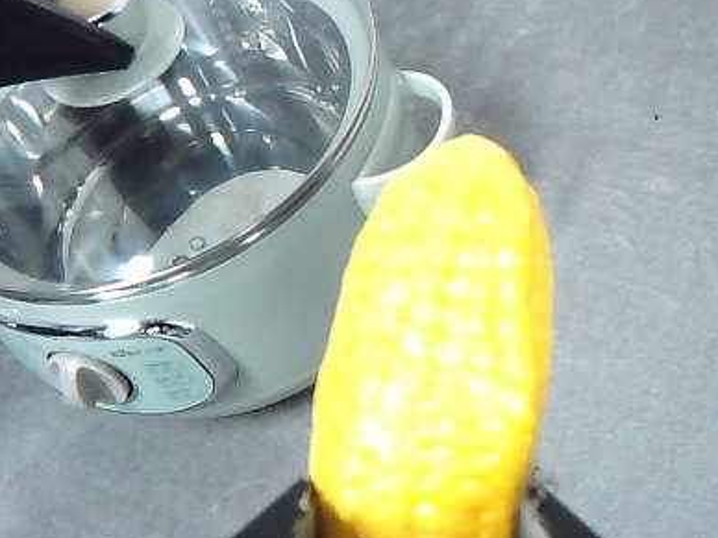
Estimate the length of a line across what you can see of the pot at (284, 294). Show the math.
True size ~ 23.0 cm
Edges: (4, 342), (375, 26)
Size in pixels = sqrt((375 - 4)**2 + (342 - 26)**2) = 487 px
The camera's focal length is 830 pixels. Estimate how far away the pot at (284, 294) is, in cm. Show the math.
Depth = focal length * true size / size in pixels = 830 * 23.0 / 487 = 39.2 cm
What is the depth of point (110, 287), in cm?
35.2
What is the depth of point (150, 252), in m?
0.51
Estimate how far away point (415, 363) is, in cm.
11.5
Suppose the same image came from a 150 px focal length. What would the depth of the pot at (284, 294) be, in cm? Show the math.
Depth = focal length * true size / size in pixels = 150 * 23.0 / 487 = 7.1 cm
